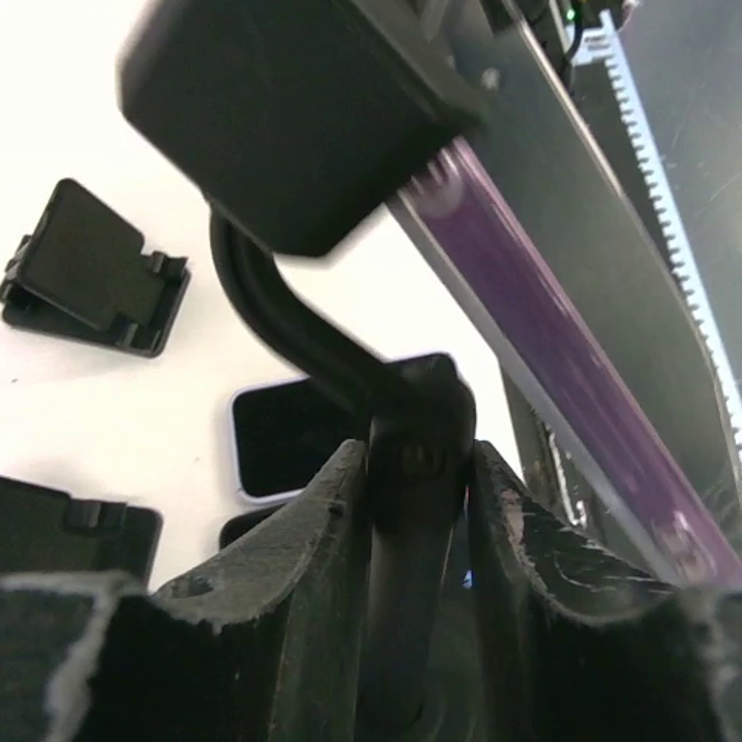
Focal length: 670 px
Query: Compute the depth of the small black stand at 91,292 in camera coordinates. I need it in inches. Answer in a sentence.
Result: The distance from the camera to the small black stand at 91,292 is 15.6 in.
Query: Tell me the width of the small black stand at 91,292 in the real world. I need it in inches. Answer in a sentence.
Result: The small black stand at 91,292 measures 4.1 in across.
